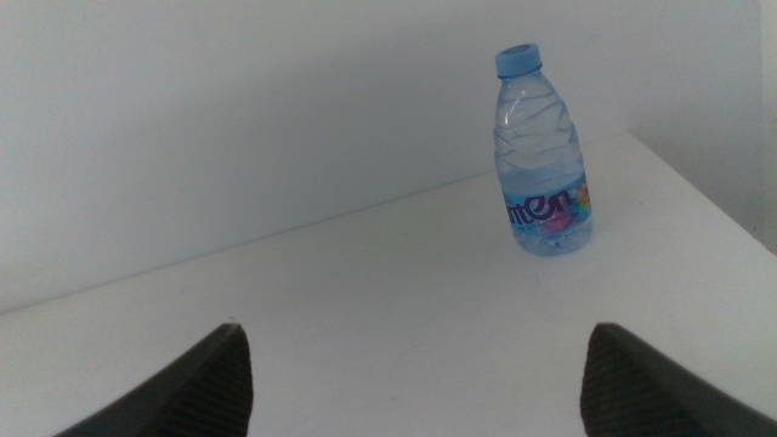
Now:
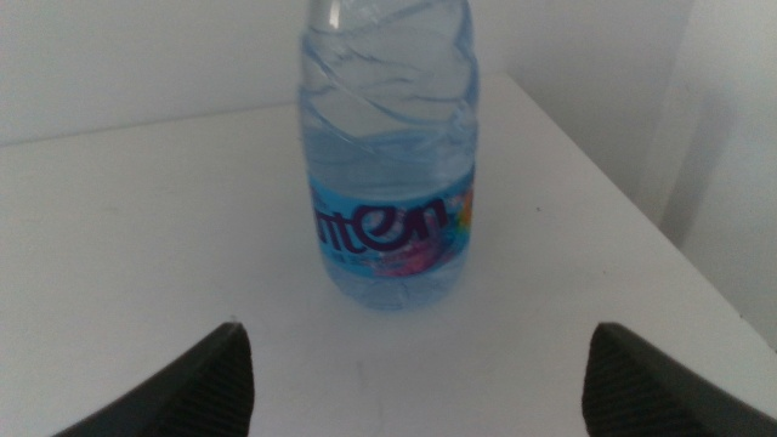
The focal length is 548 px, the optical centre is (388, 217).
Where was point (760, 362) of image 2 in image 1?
[756, 254]
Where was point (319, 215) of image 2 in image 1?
[510, 209]
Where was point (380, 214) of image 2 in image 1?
[537, 200]
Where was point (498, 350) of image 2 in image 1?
[609, 265]
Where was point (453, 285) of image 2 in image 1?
[586, 242]
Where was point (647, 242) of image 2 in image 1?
[706, 211]
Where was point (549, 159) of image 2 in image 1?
[652, 178]
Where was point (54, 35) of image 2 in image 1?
[364, 153]
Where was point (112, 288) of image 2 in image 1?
[413, 263]
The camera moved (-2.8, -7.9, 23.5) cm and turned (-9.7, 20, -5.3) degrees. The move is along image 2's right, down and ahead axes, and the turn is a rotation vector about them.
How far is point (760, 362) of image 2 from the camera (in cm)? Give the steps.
Same point in image 1: (756, 254)
Lens distortion: small
Corrected for the turn = (756, 254) rotated by (9.7, -20, 5.3) degrees = (523, 183)
Disparity in x = 523 - 760 = -237 px
Pixels from centre = 523 - 388 = 135 px
Depth = (focal length * move right - pixels from centre * move ahead) / disparity = (548 * (-2.8) - 135 * 23.5) / (-237) = (-1534.4 - 3172.5) / (-237) = -4706.9 / (-237) = 19.9 cm
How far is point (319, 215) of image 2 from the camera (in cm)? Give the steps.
Same point in image 1: (510, 209)
Lens distortion: small
Corrected for the turn = (510, 209) rotated by (9.7, -20, 5.3) degrees = (321, 118)
Disparity in y = 118 - 215 = -97 px
Pixels from centre = 118 - 217 = -99 px
Depth = (focal length * move down - pixels from centre * move ahead) / disparity = (548 * (-7.9) - (-99) * 23.5) / (-97) = (-4329.2 - (-2326.5)) / (-97) = -2002.7 / (-97) = 20.6 cm
